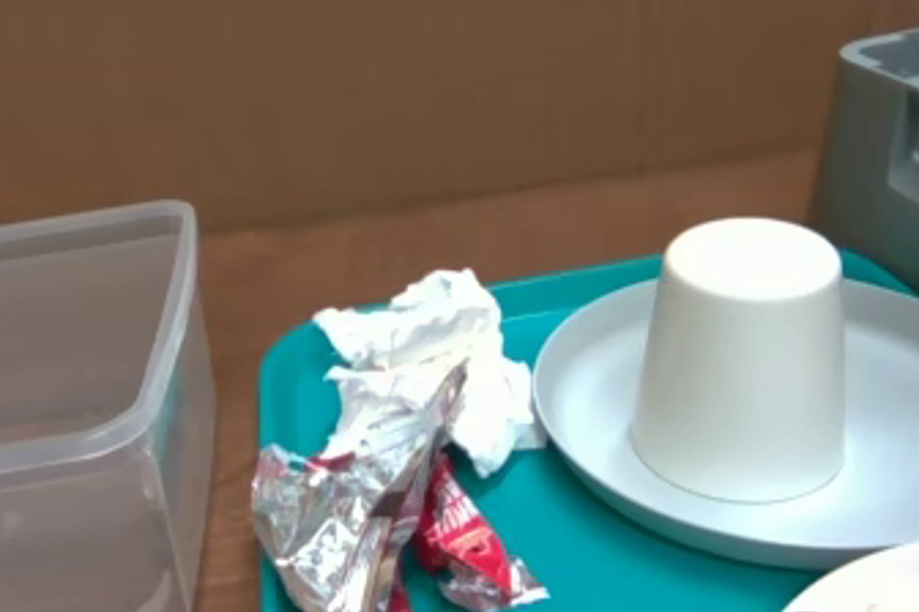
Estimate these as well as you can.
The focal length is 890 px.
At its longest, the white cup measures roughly 4.0 inches.
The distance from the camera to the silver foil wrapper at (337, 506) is 11.5 inches.
